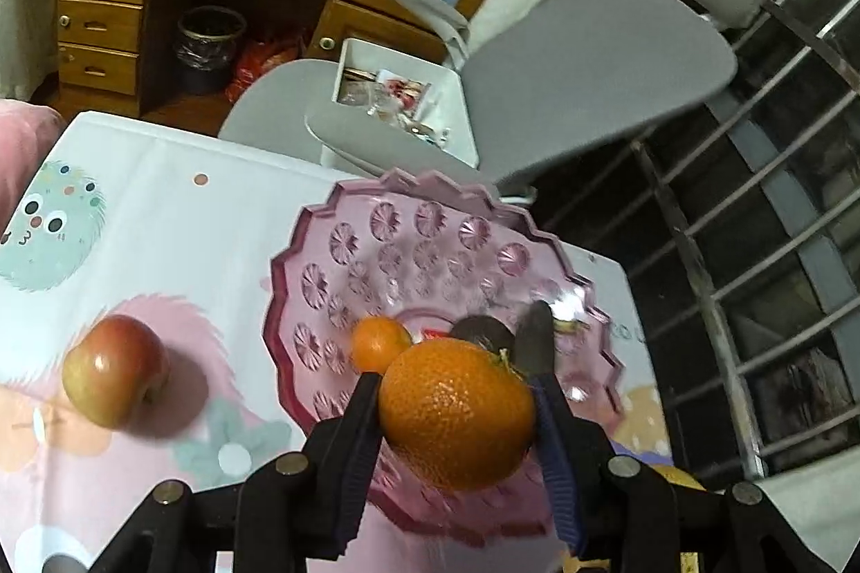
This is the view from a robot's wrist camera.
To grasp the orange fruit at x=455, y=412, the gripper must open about 1.6 in.
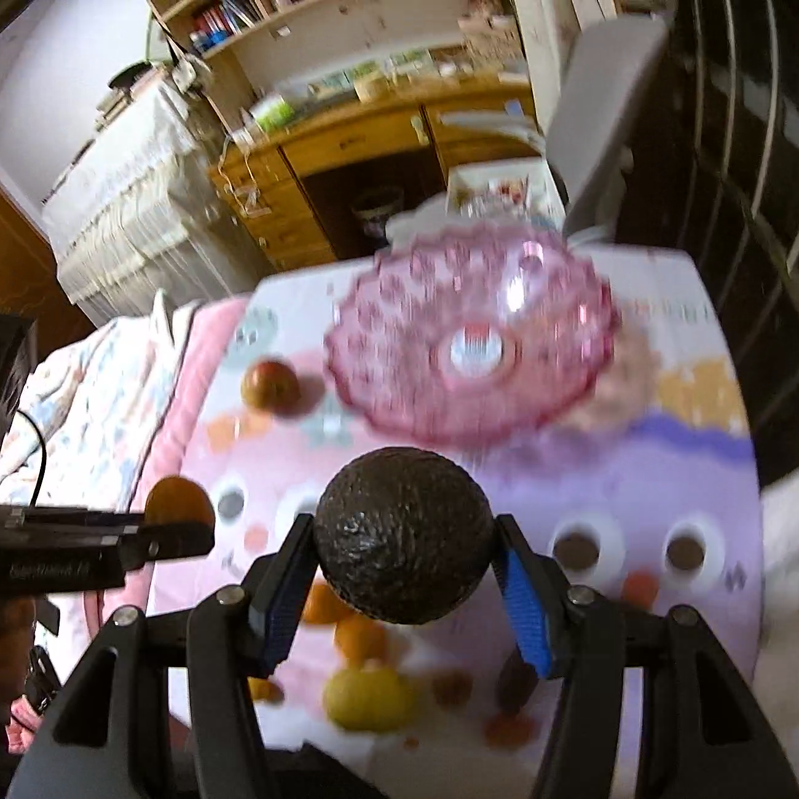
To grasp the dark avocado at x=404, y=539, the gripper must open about 2.0 in.
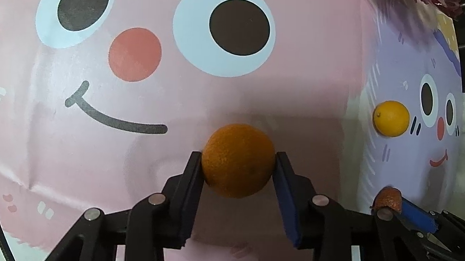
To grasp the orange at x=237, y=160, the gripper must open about 1.4 in.
